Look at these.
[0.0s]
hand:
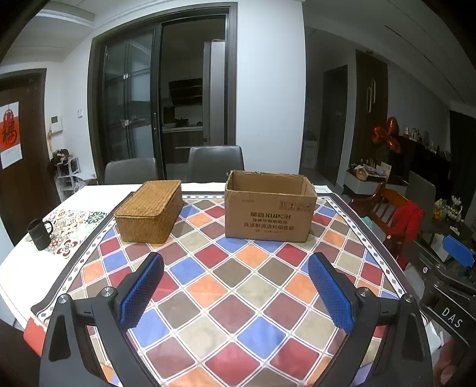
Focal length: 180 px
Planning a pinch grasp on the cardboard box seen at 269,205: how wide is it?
23.1 cm
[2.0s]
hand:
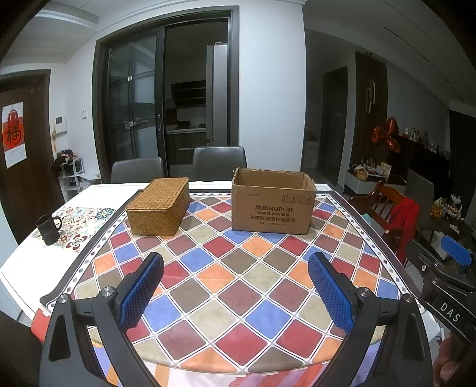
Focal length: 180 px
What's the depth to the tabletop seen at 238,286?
37.0 cm
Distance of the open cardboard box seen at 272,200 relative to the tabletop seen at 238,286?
23.8 cm
